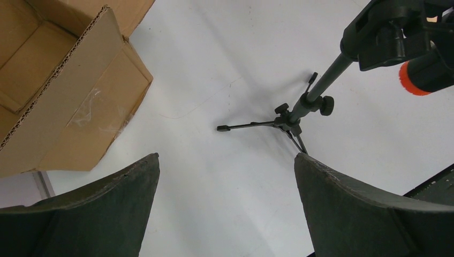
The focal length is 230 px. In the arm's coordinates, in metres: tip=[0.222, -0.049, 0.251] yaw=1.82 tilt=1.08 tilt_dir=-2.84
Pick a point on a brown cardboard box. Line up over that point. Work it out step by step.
Brown cardboard box: pixel (76, 77)
Going straight down, the gripper lands at: (240, 170)
Offset right in the image ≈ -0.164 m
Offset up in the image ≈ 0.089 m
Image right, in the arm's axes = (cos(yaw), sin(yaw)) = (cos(1.82), sin(1.82)) = (-0.247, 0.969)
Image up, in the arm's axes = (-sin(yaw), cos(yaw)) = (-0.969, -0.247)
Move = offset right × image right + offset up × image up = -0.164 × (-0.247, 0.969) + 0.089 × (-0.969, -0.247) = (-0.046, -0.181) m
Target = tip + move = (0.222, -0.049) + (-0.046, -0.181) = (0.176, -0.230) m
Distance to move = √((-0.046)² + (-0.181)²) = 0.187 m
Lined up to begin with (within 0.02 m)? 0.187 ≥ 0.02, so no
